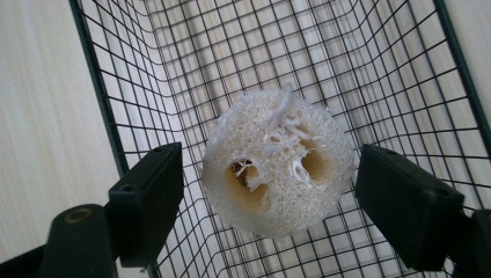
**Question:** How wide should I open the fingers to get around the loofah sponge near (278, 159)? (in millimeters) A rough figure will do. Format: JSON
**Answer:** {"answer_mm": 57}

